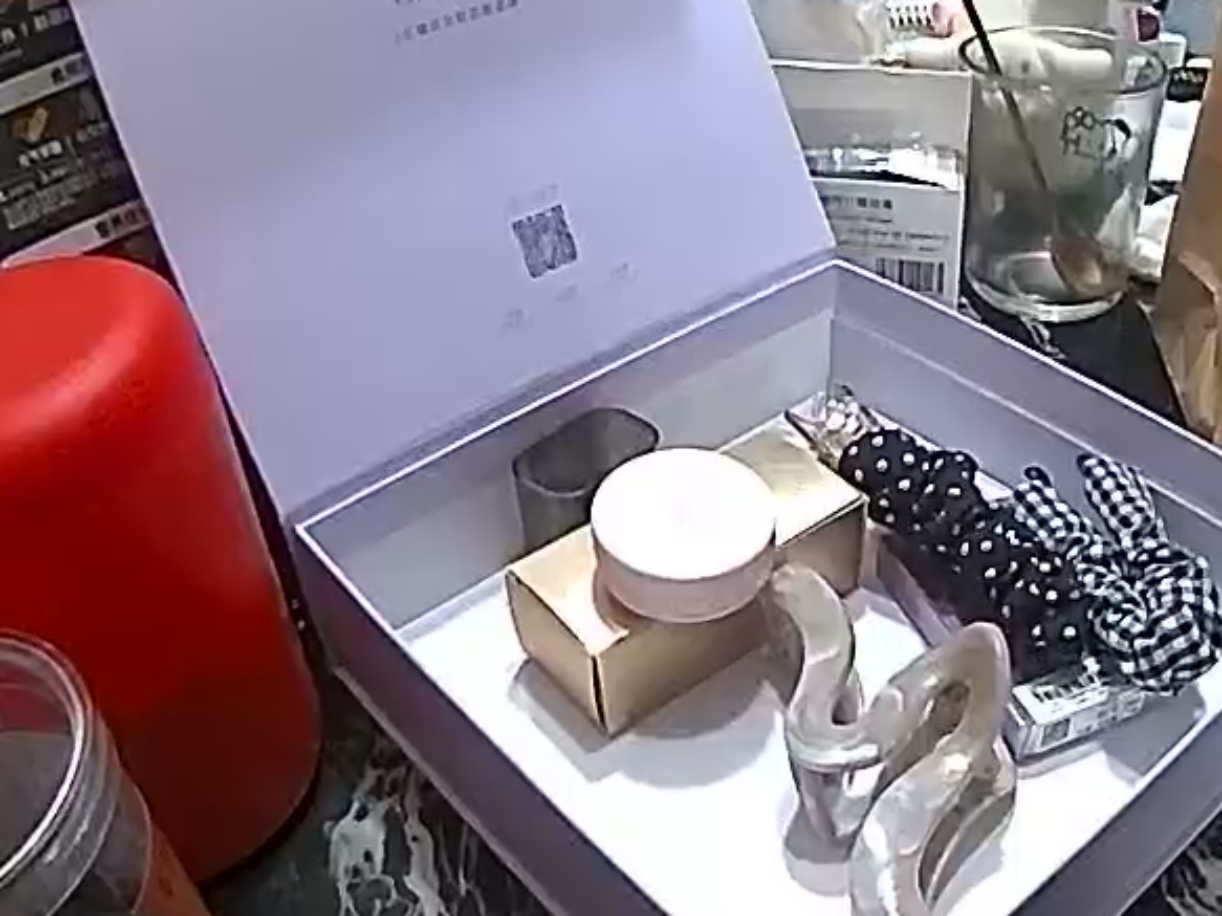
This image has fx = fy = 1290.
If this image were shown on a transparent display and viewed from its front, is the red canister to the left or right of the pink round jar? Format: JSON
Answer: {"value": "left"}
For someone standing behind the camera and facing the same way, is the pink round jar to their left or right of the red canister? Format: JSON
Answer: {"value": "right"}
